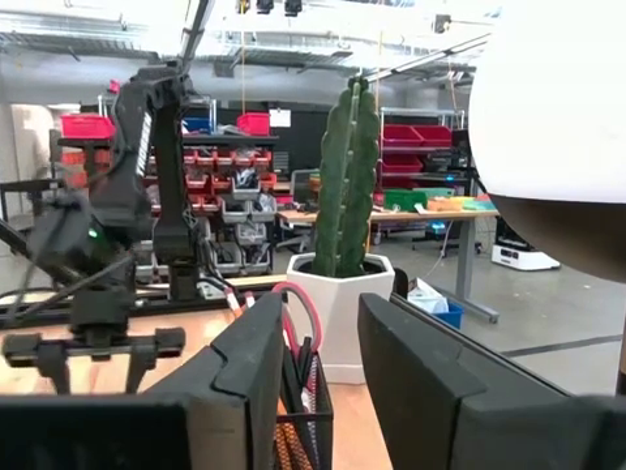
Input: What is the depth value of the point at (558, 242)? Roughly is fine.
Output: 230 millimetres
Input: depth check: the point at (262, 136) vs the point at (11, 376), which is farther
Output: The point at (262, 136)
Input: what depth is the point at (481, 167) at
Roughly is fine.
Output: 257 millimetres
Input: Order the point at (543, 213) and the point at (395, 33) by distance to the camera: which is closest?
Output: The point at (543, 213)
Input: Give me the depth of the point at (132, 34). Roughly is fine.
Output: 4877 millimetres
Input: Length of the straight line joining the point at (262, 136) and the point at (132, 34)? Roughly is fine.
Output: 3614 millimetres
